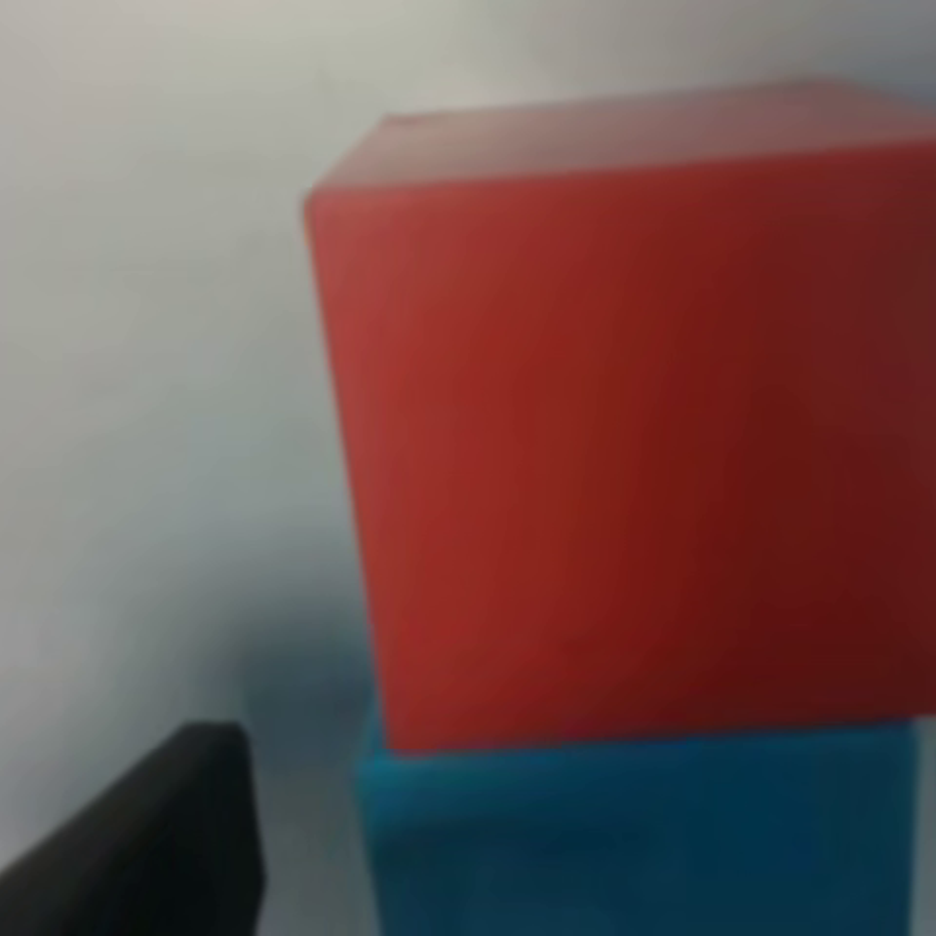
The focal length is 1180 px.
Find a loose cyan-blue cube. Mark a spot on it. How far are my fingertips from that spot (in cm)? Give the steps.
Where the fingertips would meet: at (590, 765), depth ≈ 12.0 cm
Loose cyan-blue cube: at (630, 827), depth ≈ 8.7 cm
Forward = object depth − fingertip depth = 8.7 − 12.0 = -3.3 cm
Right of the fingertips ≈ 0.2 cm
Down from the fingertips ≈ -0.4 cm
Total distance = √(forward² + right² + down²) = √((-3.3)² + 0.2² + (-0.4)²) = 3.3 cm
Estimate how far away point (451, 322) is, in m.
0.072
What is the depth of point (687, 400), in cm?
7.5
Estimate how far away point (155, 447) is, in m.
0.120
